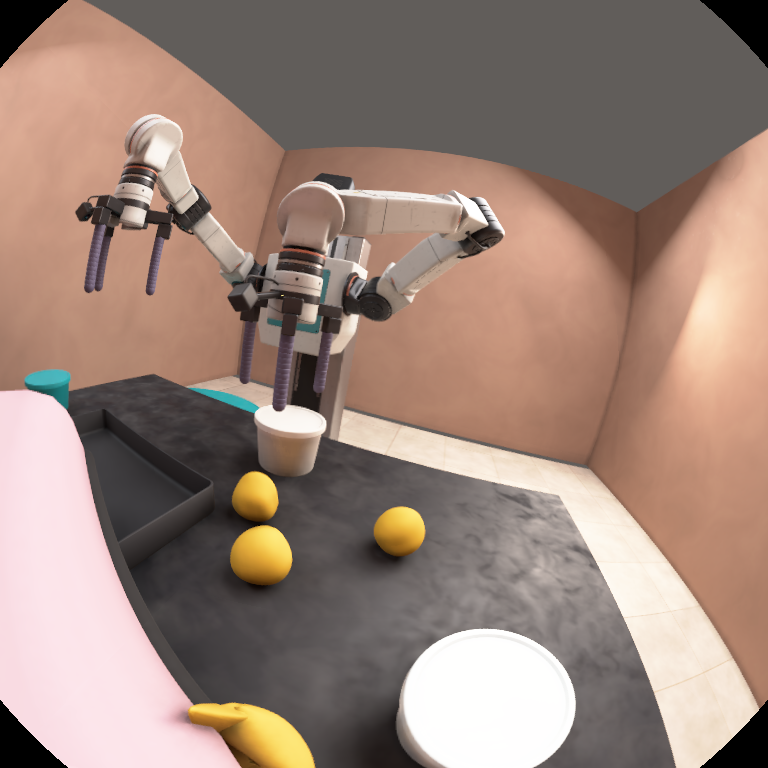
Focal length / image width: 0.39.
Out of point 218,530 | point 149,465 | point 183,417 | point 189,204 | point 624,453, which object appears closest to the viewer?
point 218,530

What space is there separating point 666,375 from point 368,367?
2488 mm

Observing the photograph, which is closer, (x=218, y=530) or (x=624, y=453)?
(x=218, y=530)

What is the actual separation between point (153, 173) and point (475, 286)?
2442mm

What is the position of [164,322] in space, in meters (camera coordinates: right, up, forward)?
(-1.731, 0.485, 1.889)

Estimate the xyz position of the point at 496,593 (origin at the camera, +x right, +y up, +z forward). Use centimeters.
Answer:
(11.5, -21.5, 24.0)

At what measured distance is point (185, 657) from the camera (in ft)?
0.36

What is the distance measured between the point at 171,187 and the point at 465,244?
0.63m

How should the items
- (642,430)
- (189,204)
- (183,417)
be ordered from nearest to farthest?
(183,417) < (189,204) < (642,430)

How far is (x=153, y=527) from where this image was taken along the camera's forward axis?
18.6cm

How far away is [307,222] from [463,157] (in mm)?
2790

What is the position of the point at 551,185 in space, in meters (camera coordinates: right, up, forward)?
(1.550, 1.836, 2.040)

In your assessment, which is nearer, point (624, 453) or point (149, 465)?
point (149, 465)

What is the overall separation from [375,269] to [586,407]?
7.574 ft

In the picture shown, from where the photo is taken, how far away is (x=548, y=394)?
2.38m

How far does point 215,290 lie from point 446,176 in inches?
93.17

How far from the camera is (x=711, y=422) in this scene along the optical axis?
0.95m

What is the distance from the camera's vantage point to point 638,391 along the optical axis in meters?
1.80

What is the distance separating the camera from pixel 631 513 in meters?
1.49

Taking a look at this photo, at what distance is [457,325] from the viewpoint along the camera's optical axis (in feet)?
8.10

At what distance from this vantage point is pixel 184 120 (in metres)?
1.24

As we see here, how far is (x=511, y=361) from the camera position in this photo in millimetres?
2416

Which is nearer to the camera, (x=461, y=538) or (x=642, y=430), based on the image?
(x=461, y=538)
